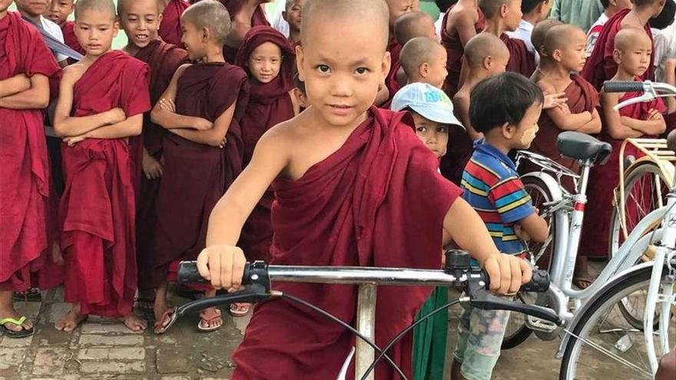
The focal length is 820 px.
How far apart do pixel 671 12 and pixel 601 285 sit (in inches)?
122

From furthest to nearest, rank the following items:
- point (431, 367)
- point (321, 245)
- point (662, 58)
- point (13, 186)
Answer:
point (662, 58) > point (13, 186) > point (431, 367) > point (321, 245)

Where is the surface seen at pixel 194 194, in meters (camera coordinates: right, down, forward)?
(-0.71, 0.02, 4.03)

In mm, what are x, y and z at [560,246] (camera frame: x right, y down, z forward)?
(981, 247, 3600)

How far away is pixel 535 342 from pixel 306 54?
2751 millimetres

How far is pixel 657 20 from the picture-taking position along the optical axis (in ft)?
19.0

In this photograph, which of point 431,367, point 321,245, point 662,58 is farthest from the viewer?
point 662,58

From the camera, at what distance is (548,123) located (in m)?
4.55

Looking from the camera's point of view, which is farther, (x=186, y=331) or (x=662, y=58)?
(x=662, y=58)

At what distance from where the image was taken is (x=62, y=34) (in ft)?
15.2

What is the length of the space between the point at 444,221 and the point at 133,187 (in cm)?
240

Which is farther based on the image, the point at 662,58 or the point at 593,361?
the point at 662,58

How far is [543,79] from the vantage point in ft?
14.9

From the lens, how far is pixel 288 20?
4.88m

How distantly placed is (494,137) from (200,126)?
1426 millimetres

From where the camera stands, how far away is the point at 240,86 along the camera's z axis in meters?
3.97

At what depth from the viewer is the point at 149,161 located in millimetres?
4145

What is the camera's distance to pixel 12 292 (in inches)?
154

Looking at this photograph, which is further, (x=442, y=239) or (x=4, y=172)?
(x=4, y=172)

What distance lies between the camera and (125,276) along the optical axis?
13.0 feet

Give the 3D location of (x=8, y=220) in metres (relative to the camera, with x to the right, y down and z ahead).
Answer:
(-1.50, 0.14, 3.71)

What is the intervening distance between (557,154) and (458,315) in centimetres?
109

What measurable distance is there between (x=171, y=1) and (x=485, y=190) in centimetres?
262
